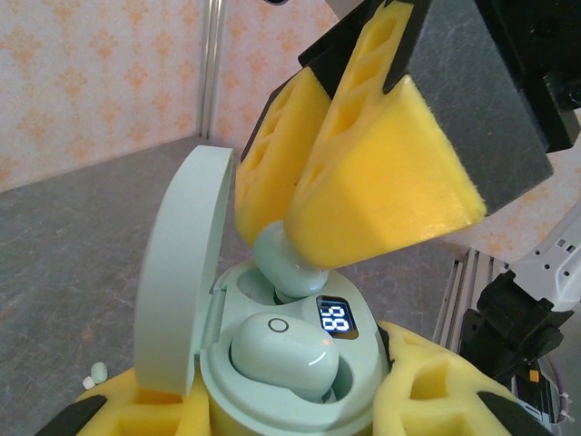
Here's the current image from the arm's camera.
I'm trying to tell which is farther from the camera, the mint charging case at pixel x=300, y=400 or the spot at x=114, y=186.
the spot at x=114, y=186
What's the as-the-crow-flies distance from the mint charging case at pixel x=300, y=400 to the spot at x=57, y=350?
0.430 m
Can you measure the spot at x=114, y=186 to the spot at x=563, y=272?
0.700 m
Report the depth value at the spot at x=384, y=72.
0.074 m
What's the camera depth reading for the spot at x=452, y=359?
0.070 m
